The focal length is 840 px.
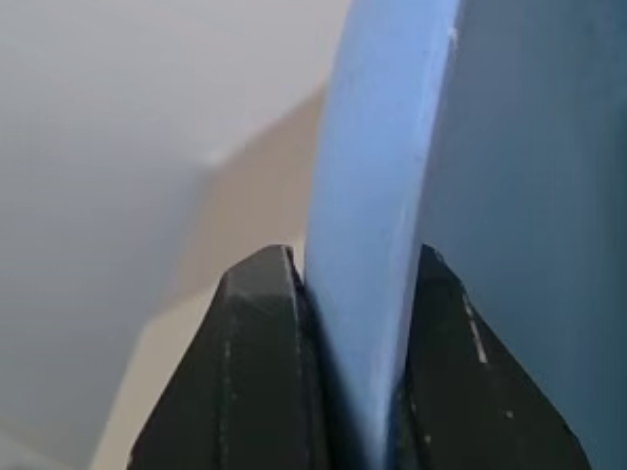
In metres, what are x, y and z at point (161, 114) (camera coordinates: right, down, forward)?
(-0.151, -0.119, 0.813)

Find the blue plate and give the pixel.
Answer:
(564, 262)

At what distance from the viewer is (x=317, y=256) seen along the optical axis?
76 mm

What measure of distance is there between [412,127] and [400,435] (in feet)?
0.082

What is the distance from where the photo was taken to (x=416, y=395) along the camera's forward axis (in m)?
0.065

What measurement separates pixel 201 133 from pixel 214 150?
24mm

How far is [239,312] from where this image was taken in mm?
73

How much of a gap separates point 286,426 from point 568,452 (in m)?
0.021

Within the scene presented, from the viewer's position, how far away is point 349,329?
0.232 feet

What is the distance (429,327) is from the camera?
7.1 cm

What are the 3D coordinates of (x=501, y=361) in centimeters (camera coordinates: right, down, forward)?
(1.5, 1.0, 6.9)

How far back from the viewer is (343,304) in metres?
0.072

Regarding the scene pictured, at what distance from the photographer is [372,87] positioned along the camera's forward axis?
77 millimetres

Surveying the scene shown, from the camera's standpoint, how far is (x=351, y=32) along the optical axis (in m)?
0.087
